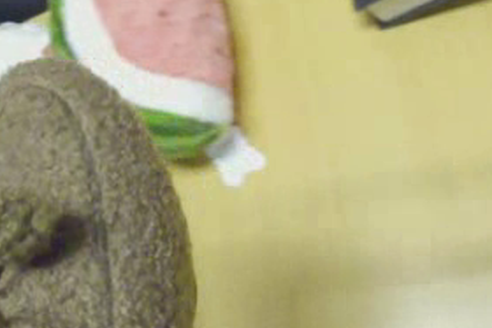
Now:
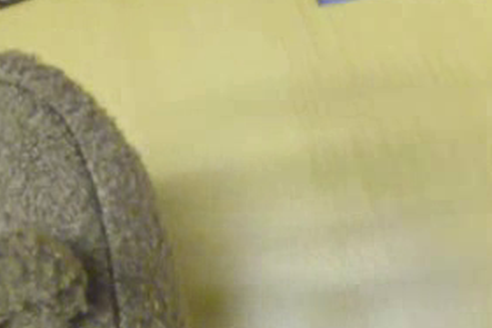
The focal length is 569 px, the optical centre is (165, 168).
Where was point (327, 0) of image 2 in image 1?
out of view
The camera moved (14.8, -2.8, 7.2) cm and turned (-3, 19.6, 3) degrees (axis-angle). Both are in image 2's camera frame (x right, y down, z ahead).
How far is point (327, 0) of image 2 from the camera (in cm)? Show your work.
Match in image 1: out of view, so can't triangulate
Depth by eye: about 32.9 cm
